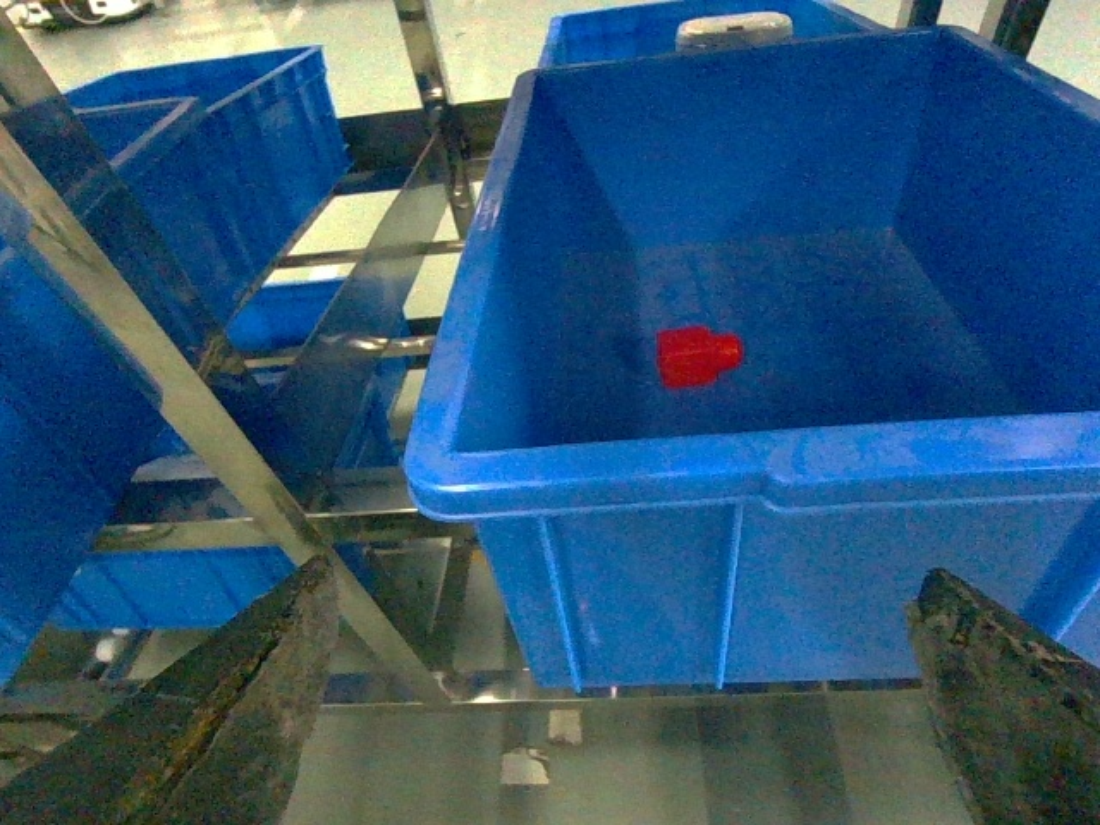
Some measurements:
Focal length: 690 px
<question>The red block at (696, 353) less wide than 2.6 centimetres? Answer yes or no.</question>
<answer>No</answer>
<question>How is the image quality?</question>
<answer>Grainy and noisy</answer>
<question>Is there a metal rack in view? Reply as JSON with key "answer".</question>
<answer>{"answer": "yes"}</answer>
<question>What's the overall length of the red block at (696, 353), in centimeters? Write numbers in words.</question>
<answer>Six centimetres</answer>
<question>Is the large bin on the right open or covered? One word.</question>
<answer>Open</answer>
